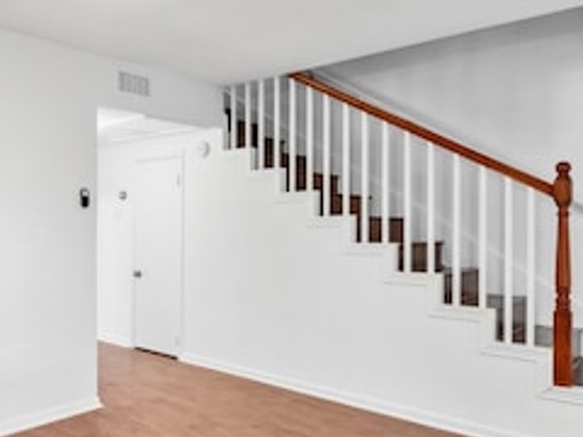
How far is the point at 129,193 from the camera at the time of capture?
5693 millimetres

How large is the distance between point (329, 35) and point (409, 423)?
2648 millimetres

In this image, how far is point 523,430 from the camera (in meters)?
3.68

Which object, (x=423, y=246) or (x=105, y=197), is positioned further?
(x=105, y=197)

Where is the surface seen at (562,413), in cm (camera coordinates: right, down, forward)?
(145, 111, 358)

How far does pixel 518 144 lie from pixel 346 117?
1.30 meters

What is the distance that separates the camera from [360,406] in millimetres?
4253

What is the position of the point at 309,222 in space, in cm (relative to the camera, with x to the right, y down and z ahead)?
(7, 3, 454)

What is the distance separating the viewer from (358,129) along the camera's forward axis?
204 inches

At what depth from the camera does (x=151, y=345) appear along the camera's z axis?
5518 millimetres

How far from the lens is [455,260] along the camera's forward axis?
4420mm

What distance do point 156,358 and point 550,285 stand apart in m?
3.34

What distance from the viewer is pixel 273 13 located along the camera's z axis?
3361 mm

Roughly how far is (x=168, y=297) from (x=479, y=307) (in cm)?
281

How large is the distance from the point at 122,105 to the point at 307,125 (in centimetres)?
161

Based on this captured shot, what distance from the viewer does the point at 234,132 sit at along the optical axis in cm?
505

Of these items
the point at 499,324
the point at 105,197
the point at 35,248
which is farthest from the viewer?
the point at 105,197

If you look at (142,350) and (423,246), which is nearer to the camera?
(423,246)

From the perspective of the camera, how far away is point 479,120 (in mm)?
4764

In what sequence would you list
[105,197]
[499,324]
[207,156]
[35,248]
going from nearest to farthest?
1. [35,248]
2. [499,324]
3. [207,156]
4. [105,197]

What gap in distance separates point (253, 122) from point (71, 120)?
190 centimetres

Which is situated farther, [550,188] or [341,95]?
[341,95]

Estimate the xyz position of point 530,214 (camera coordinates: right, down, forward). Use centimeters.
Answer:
(132, -2, 368)
